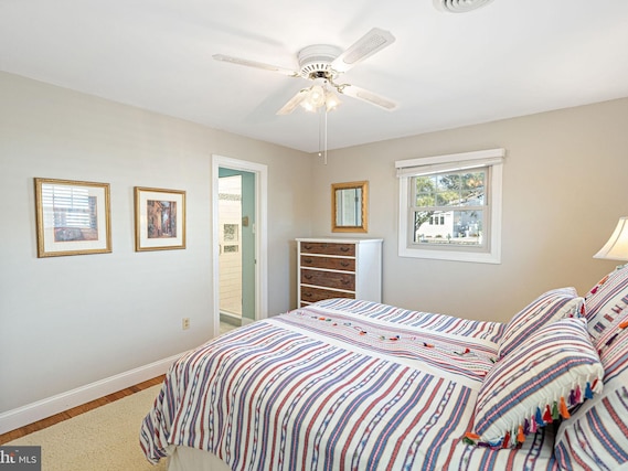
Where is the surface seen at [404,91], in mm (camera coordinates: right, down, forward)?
(675, -1078, 2390)

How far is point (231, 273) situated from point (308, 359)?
3354mm

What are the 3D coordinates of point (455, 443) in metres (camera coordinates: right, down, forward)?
(0.41, 0.60, 0.93)

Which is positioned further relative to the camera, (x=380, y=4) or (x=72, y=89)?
(x=72, y=89)

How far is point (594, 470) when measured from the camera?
30.1 inches

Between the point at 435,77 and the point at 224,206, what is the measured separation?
3.26m

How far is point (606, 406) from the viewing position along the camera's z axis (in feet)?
2.71

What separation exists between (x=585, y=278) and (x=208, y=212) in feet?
11.3

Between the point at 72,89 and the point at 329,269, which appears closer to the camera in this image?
the point at 72,89

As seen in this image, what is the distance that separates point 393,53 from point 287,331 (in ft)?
5.62

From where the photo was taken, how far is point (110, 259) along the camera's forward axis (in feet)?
8.62

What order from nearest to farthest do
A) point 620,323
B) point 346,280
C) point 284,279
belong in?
point 620,323 < point 346,280 < point 284,279

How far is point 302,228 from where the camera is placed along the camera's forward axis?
14.4 ft

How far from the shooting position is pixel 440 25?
62.9 inches

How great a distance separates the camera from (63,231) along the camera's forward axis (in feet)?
7.77

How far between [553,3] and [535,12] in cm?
7

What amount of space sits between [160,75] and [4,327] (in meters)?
1.96

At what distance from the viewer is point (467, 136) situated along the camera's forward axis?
125 inches

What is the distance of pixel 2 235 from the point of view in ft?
6.96

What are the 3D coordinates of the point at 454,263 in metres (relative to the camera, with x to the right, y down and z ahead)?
(1.44, 0.28, 3.28)

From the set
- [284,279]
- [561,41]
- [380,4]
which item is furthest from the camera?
[284,279]

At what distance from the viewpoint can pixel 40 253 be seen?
2.27 meters

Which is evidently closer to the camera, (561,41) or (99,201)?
(561,41)
